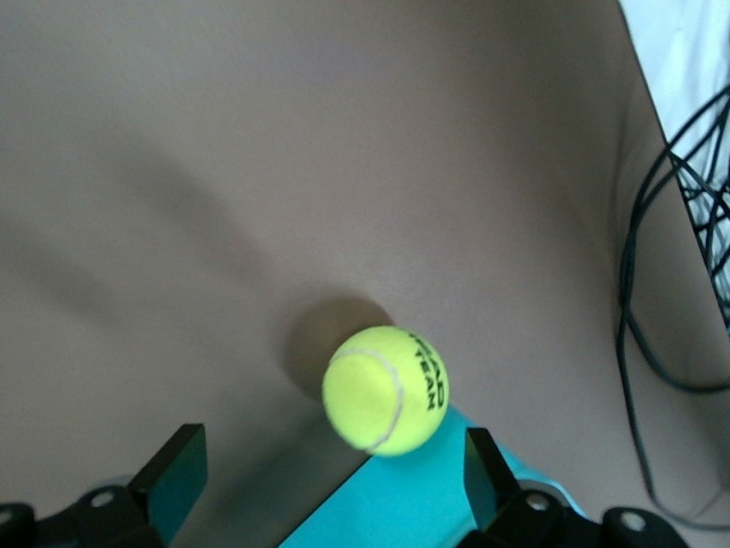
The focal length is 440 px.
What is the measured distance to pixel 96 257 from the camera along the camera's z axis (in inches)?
8.17

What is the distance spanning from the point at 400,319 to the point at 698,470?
0.384 meters

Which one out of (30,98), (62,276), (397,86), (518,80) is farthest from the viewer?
(518,80)

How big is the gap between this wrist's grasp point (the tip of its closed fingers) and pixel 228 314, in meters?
0.104

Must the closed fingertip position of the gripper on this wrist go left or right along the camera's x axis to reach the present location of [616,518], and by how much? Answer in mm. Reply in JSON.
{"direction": "right", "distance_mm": 66}

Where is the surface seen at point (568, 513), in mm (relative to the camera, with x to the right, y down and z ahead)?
(47, 56, 102)

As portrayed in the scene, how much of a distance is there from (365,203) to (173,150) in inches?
3.96

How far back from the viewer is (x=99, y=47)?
0.188 m

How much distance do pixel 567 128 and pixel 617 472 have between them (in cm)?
30.5

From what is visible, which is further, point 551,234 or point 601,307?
point 601,307

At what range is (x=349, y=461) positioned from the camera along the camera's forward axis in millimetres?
287

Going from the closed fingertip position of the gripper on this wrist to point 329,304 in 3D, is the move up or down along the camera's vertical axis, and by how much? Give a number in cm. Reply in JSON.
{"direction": "up", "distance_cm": 4.3}

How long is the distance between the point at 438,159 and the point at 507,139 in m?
0.048

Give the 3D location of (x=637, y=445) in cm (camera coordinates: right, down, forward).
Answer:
(24.0, 15.2, 39.0)

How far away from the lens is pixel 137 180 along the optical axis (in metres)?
0.206

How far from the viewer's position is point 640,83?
293 millimetres

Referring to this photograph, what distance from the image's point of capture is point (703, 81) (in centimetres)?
31.1

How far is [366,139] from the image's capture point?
0.239 m

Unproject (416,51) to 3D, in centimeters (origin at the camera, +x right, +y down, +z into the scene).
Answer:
(2.6, -12.1, 23.6)

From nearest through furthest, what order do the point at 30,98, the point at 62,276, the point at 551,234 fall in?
the point at 30,98 → the point at 62,276 → the point at 551,234

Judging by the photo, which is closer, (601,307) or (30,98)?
(30,98)

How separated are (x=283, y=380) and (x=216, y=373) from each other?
38 mm

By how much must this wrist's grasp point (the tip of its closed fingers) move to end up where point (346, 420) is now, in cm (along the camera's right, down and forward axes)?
(0.0, 1.3, 5.8)

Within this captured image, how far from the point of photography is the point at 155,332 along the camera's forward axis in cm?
22.5

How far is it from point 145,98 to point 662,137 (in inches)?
13.04

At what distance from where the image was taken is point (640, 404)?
37.7 cm

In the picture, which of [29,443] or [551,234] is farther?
[551,234]
